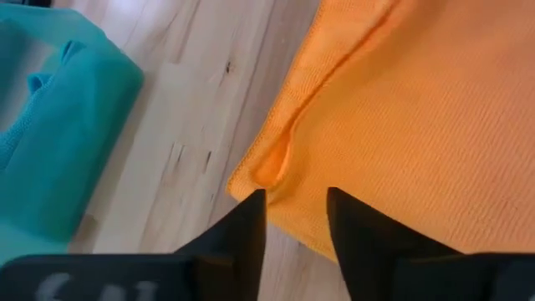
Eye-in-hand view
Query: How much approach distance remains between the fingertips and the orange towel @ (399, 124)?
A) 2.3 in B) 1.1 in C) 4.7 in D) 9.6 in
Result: A
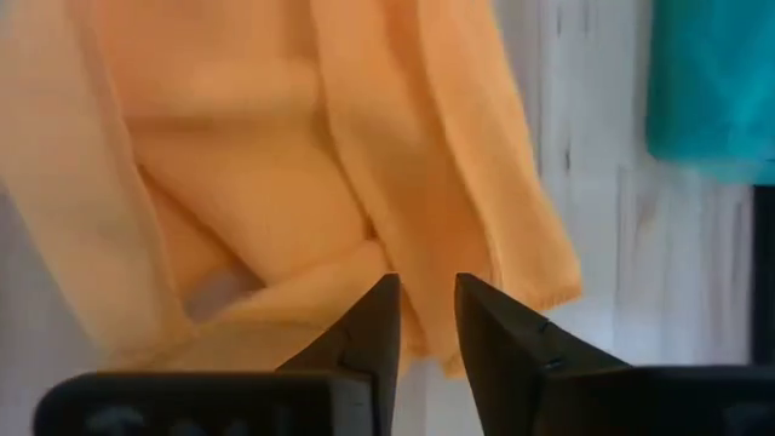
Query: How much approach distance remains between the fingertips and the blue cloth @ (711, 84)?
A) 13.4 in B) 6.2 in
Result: B
